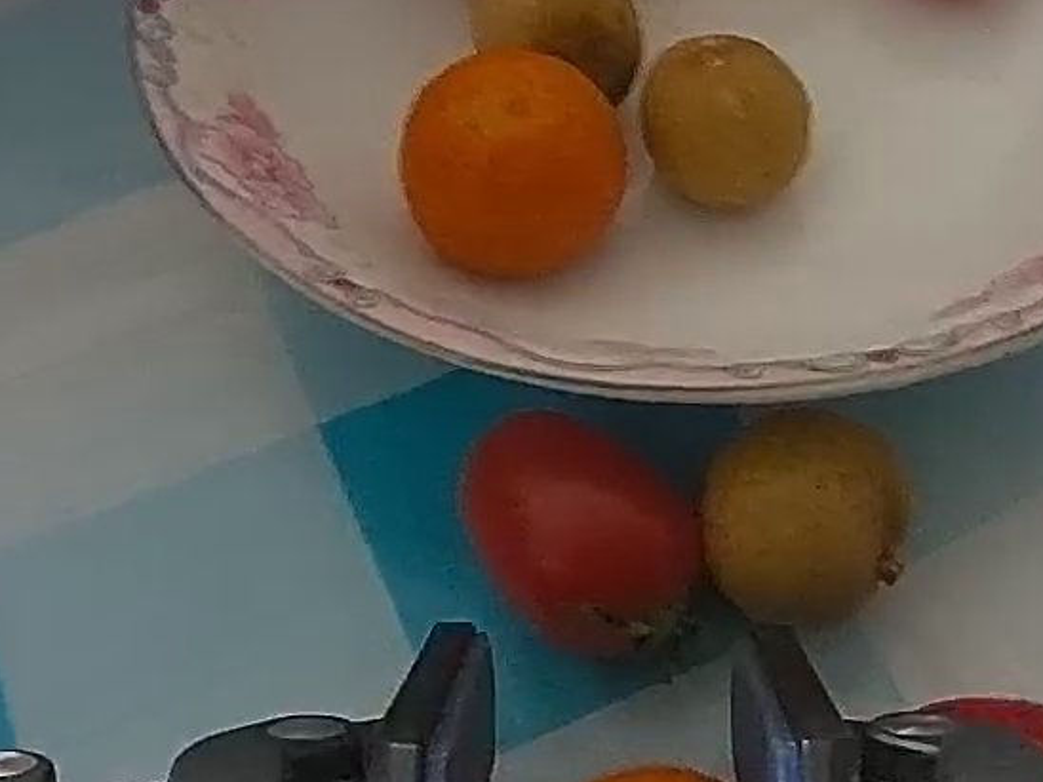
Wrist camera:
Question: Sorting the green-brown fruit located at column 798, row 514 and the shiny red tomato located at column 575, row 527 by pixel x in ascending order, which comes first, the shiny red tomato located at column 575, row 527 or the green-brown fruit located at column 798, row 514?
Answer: The shiny red tomato.

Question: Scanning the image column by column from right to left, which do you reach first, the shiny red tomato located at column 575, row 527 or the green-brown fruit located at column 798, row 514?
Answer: The green-brown fruit.

